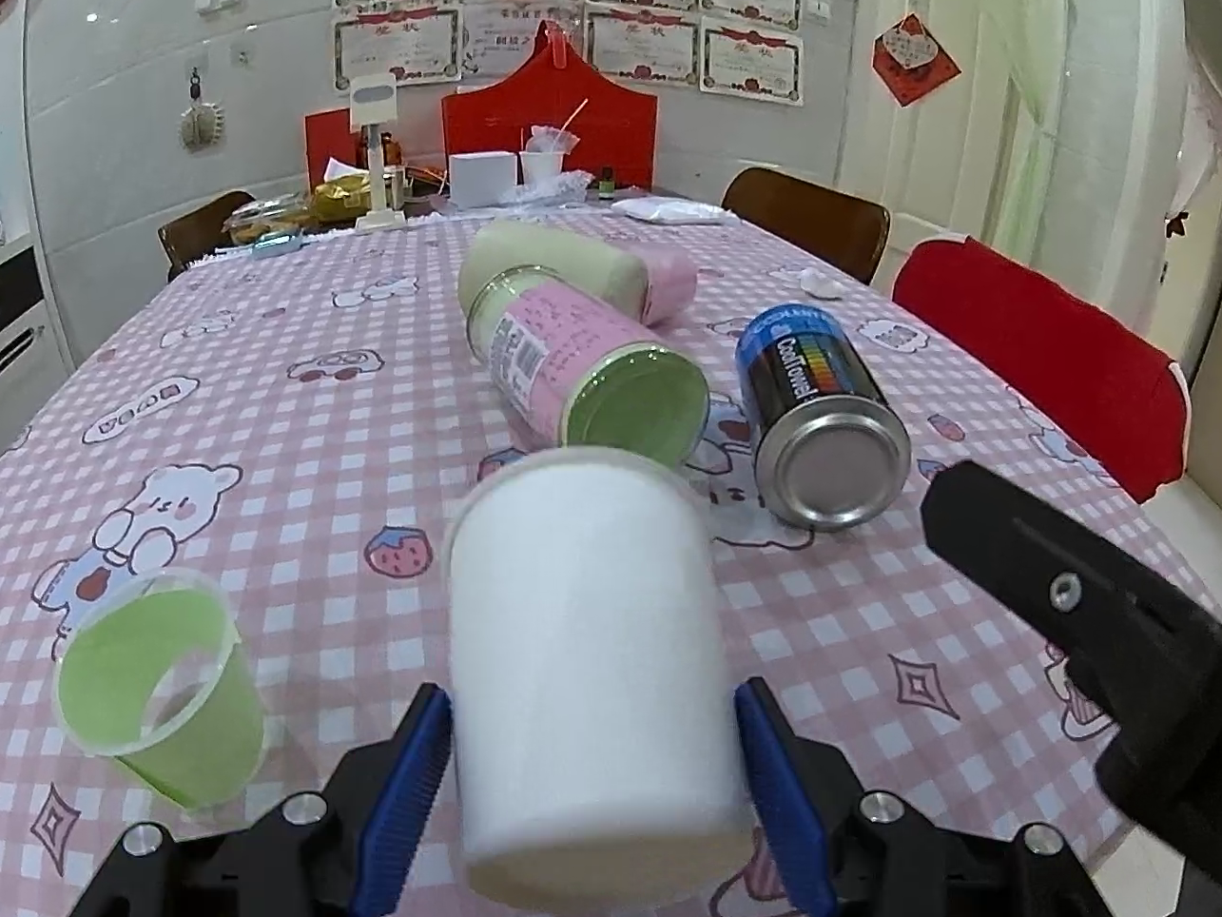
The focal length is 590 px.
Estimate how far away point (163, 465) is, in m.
0.26
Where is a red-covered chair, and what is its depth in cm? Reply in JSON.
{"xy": [1050, 364], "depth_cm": 48.5}
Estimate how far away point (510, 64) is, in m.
0.93
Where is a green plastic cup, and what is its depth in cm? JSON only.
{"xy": [151, 684], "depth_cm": 15.0}
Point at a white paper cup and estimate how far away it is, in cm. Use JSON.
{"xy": [589, 669], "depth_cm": 10.0}
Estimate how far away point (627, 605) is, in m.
0.11
